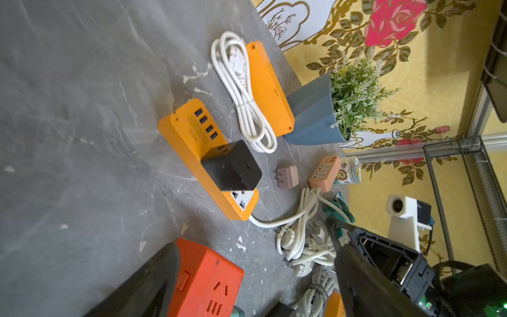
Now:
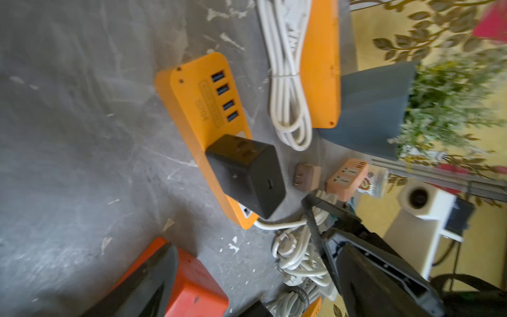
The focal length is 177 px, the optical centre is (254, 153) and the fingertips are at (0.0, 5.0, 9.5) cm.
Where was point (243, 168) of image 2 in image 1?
[226, 158]
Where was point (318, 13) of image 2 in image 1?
[255, 61]
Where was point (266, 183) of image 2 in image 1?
[245, 165]
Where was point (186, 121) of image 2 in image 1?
[184, 143]
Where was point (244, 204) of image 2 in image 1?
[235, 187]
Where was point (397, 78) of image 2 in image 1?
[321, 85]
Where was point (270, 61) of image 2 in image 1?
[231, 97]
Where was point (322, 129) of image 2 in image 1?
[286, 136]
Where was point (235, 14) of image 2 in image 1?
[201, 75]
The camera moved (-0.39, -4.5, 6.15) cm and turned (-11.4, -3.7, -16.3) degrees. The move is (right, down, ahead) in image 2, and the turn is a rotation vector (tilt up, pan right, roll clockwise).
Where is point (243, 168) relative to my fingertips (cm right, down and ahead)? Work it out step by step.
In image 1: (226, 158)
Lens distortion: small
Corrected for the turn = (226, 158) rotated by (11.4, 3.7, 16.3) degrees = (242, 116)
Disparity in y = 116 − 168 = -52 px
Pixels from centre = 116 − 153 = -37 px
Depth = (focal length × move down − pixels from centre × move ahead) ÷ disparity = (177 × (-4.5) − (-37) × 6.15) ÷ (-52) = (-796.5 − (-227.55)) ÷ (-52) = -568.95 ÷ (-52) = 10.9 cm
Right of the camera = (x − centre x) × depth ÷ focal length = (243 − 254) × 10.9 ÷ 177 = -0.7 cm
Down from the camera = (y − centre y) × depth ÷ focal length = (168 − 153) × 10.9 ÷ 177 = 0.9 cm
Offset = (right, down, depth) − fingertips = (-0.7, 0.9, 10.9) − (0.0, 5.0, 9.5) = (-0.7, -4.1, 1.4) cm
Would the fingertips close on that exact spot? no
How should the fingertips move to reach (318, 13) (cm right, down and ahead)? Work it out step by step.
In image 1: (255, 61)
Lens distortion: small, but non-square pixels can throw off triangulation
Estimated depth ≈ 19.0 cm
Right of the camera ≈ 6.9 cm
Down from the camera ≈ -14.1 cm
Offset = (right, down, depth) − fingertips = (6.9, -14.1, 19.0) − (0.0, 5.0, 9.5) = (6.9, -19.1, 9.5) cm
Would the fingertips close on that exact spot? no
